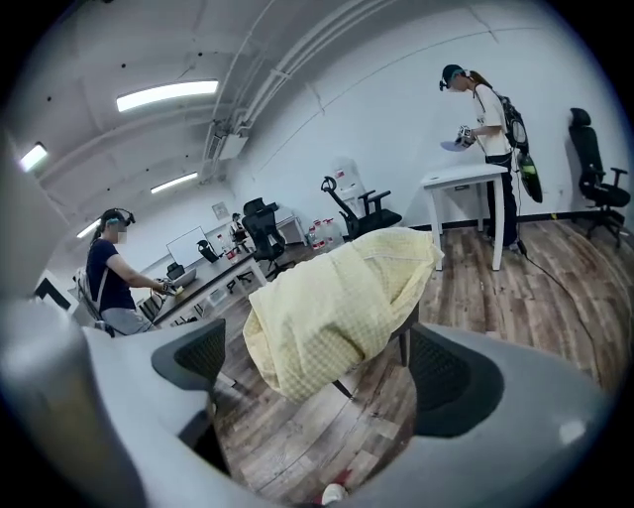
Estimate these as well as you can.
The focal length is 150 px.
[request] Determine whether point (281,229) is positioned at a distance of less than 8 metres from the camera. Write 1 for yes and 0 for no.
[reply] 1
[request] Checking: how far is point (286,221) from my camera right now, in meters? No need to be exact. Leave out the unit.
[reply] 3.0
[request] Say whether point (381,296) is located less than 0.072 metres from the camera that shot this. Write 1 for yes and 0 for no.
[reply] 0
